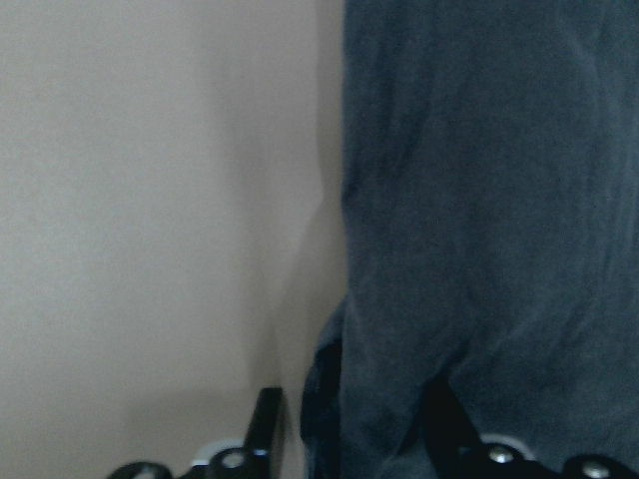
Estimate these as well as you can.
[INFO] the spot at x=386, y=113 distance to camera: 14.7 centimetres.
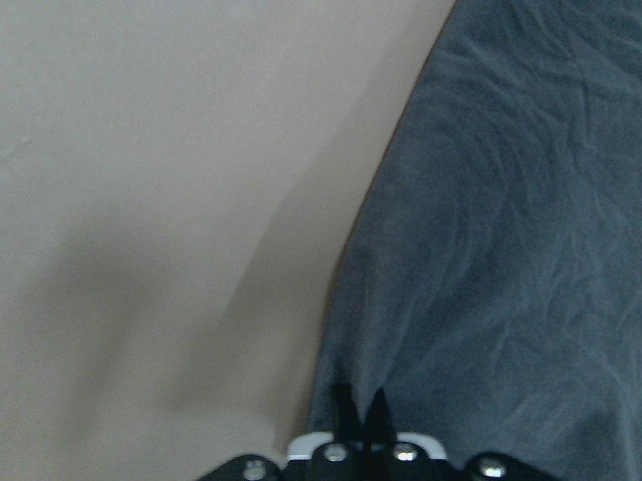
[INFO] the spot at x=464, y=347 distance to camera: 22.1 centimetres.
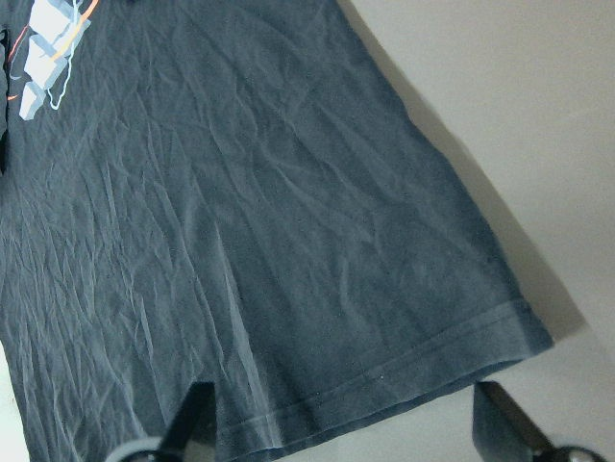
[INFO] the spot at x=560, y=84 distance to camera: 19.2 centimetres.
